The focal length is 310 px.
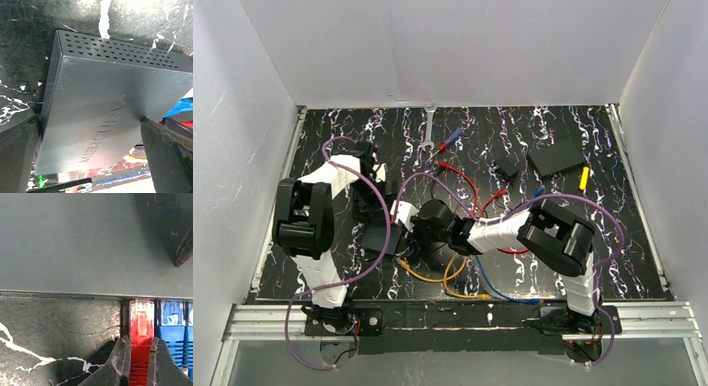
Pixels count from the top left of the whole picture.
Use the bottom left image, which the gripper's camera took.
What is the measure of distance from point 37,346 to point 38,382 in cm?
1.7

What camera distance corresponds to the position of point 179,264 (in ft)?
0.46

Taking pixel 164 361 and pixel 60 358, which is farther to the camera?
pixel 60 358

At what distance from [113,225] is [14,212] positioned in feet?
0.14

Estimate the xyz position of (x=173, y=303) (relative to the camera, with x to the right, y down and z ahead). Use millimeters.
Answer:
(38, 7, 148)

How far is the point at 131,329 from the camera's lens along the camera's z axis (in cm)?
14.6

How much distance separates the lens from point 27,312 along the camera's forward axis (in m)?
0.16

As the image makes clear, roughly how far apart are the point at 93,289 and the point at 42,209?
0.04 meters

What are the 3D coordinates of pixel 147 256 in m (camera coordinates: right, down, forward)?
(0.024, -0.015, 0.143)

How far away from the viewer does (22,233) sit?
141 mm

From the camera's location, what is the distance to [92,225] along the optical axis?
14.4 centimetres

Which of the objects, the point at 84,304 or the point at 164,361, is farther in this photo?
the point at 84,304

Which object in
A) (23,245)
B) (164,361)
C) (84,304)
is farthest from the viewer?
(84,304)

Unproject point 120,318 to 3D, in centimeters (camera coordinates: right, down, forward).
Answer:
(1.3, 1.5, 16.2)

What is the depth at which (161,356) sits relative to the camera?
112 millimetres

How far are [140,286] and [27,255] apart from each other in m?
0.05

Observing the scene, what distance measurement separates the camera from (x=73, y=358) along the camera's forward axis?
158 mm

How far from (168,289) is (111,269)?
0.03 meters

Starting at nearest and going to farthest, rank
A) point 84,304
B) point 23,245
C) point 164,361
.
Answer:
point 164,361, point 23,245, point 84,304

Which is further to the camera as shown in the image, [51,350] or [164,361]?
[51,350]

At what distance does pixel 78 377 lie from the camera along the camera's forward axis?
6.15 inches

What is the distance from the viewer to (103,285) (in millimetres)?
140
